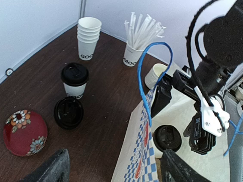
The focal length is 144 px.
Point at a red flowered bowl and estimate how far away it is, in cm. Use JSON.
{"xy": [25, 132], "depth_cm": 38.2}
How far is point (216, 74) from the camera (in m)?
0.183
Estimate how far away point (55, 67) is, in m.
0.571
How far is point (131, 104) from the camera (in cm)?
54.6
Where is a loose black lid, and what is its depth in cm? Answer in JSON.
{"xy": [68, 111], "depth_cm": 40.4}
